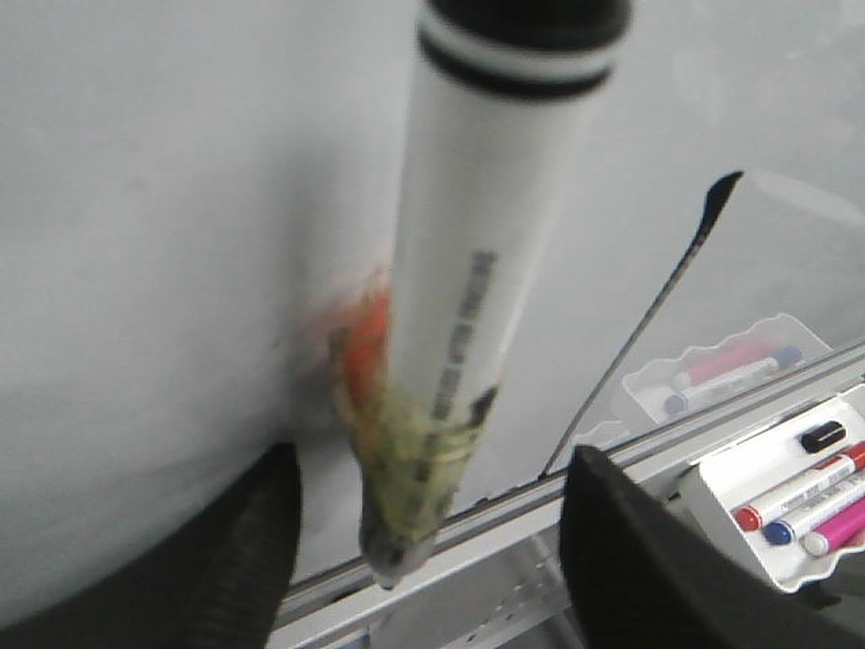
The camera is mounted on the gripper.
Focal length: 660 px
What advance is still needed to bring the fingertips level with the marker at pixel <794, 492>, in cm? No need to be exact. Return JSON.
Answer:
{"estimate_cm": 28}
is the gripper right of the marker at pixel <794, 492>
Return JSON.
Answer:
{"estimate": false}
